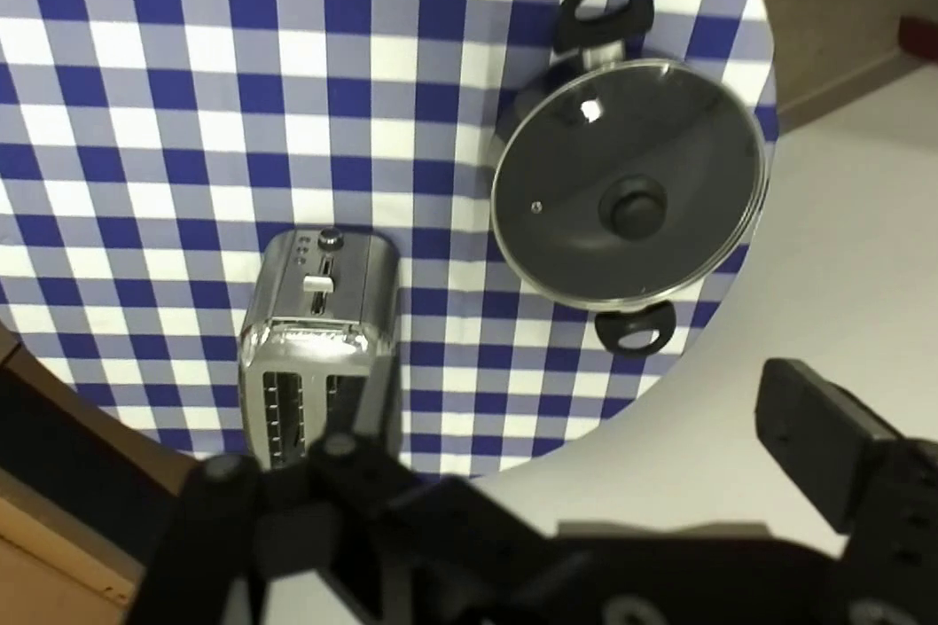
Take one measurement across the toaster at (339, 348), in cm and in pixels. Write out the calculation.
Physical size ≈ 14.3 cm
Opposite edges: (238, 347), (395, 349)
Apparent size = √((395 - 238)² + (349 - 347)²) = 157 px
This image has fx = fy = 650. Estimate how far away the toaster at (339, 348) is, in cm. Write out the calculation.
Depth = focal length × physical size / apparent size = 650 × 14.3 / 157 = 59.2 cm
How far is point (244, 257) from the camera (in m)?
0.741
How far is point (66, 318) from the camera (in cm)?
78.5
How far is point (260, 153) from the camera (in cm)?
67.1
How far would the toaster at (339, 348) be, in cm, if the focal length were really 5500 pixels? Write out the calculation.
Depth = focal length × physical size / apparent size = 5500 × 14.3 / 157 = 501.0 cm
